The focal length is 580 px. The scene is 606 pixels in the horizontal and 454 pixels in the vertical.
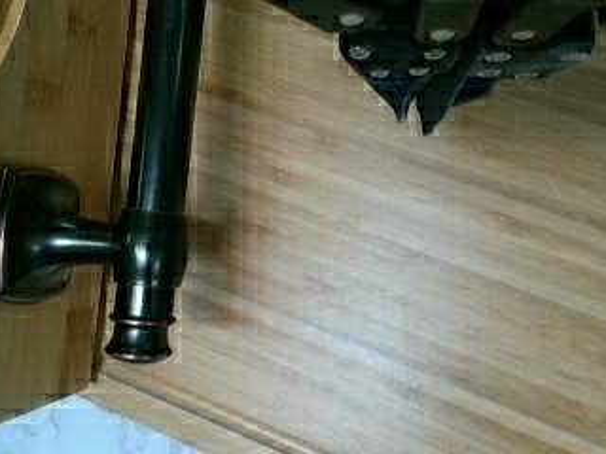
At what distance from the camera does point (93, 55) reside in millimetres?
266

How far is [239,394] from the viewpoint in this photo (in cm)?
28.3

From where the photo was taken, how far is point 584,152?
0.854ft

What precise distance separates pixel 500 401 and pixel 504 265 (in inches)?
2.39

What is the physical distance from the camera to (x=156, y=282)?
0.217m

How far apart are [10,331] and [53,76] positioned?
0.103 metres

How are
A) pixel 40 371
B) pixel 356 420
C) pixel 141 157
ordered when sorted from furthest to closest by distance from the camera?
pixel 356 420
pixel 40 371
pixel 141 157

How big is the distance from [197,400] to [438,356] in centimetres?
11.7

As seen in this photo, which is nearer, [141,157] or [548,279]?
[141,157]

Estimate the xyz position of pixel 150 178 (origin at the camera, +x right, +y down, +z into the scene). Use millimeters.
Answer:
(-57, -18, 220)

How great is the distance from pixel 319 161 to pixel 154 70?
9.2cm

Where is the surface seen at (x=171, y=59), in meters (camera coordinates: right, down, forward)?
(-0.050, -0.063, 0.220)

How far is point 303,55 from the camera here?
0.284 meters

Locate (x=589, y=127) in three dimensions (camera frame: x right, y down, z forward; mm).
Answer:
(128, -44, 260)

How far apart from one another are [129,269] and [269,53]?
0.132 m

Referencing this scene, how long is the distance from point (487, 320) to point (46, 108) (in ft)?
0.686

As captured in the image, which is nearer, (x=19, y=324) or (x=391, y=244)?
(x=19, y=324)

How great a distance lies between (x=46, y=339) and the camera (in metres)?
0.249

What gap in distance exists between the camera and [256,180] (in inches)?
11.27

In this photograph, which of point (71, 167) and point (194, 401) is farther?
point (194, 401)

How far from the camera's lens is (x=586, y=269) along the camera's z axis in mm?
258

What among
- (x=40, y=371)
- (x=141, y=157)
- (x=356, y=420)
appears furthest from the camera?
(x=356, y=420)

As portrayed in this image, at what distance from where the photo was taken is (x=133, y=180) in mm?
222
